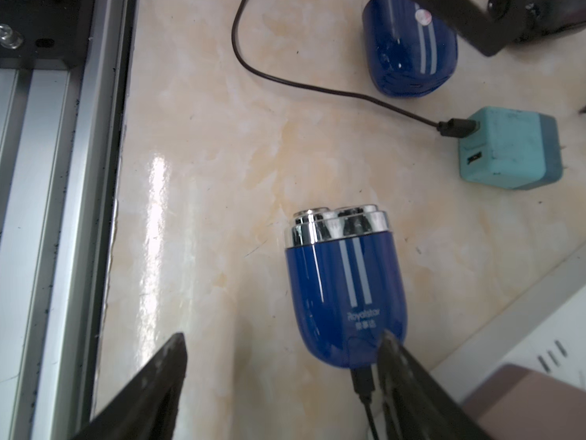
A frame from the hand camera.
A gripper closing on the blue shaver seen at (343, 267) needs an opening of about 5.3 centimetres.
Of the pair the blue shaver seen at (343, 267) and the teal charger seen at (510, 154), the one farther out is the teal charger.
